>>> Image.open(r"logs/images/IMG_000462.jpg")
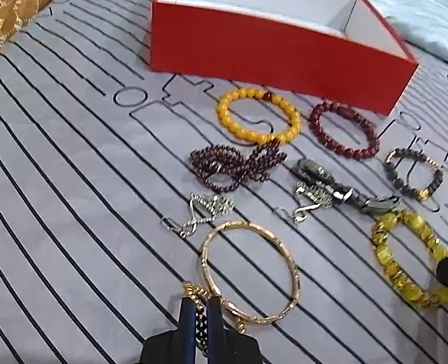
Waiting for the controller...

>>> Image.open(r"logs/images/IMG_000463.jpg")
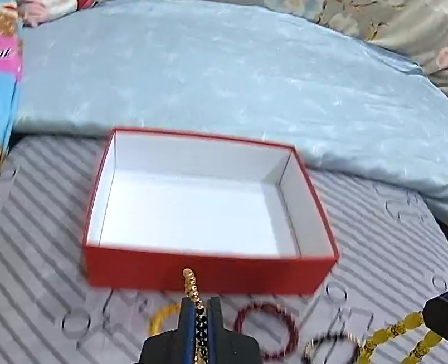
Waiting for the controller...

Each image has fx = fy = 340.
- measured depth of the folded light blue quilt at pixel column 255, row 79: 67 centimetres
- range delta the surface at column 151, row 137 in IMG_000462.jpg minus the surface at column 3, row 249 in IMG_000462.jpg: 7 centimetres
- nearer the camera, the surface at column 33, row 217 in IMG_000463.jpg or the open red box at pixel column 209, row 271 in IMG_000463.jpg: the open red box at pixel column 209, row 271 in IMG_000463.jpg
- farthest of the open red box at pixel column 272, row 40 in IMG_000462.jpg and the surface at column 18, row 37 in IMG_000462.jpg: the surface at column 18, row 37 in IMG_000462.jpg
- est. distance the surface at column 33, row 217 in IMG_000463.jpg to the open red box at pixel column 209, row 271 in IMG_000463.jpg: 21 centimetres
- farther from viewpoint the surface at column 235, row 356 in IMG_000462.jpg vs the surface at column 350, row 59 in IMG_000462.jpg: the surface at column 350, row 59 in IMG_000462.jpg
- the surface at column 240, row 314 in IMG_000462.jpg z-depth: 17 centimetres
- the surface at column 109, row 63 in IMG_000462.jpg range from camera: 28 centimetres
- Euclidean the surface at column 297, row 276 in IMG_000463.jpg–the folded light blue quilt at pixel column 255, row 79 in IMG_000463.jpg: 47 centimetres
